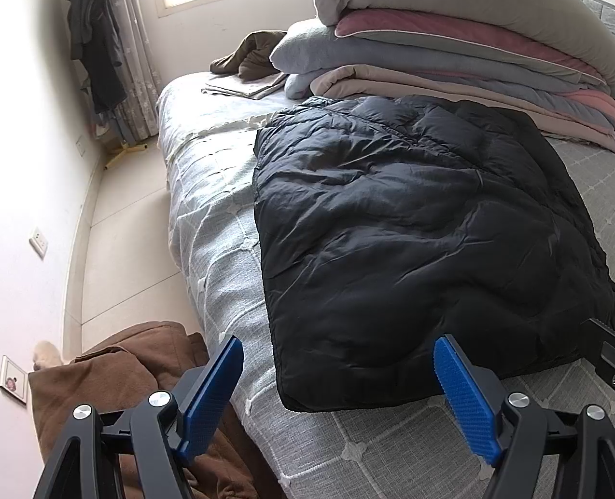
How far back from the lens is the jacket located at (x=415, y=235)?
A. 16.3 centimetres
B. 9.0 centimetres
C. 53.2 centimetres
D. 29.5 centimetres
A.
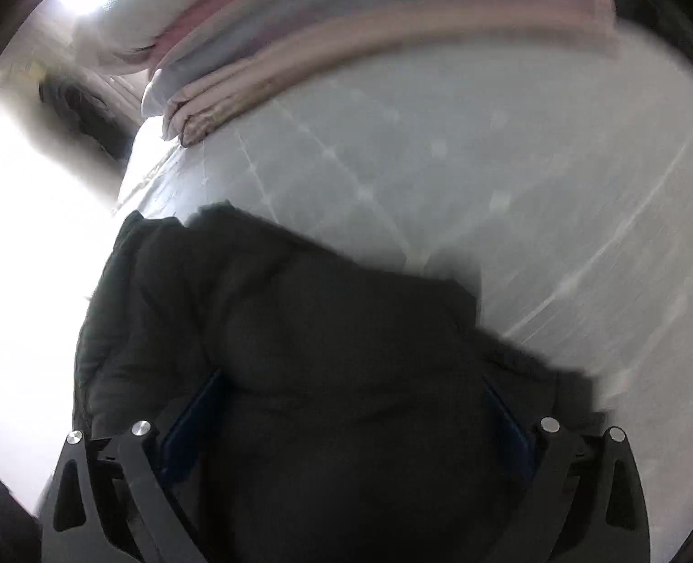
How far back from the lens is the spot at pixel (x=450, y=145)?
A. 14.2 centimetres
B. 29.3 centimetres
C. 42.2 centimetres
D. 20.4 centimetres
D.
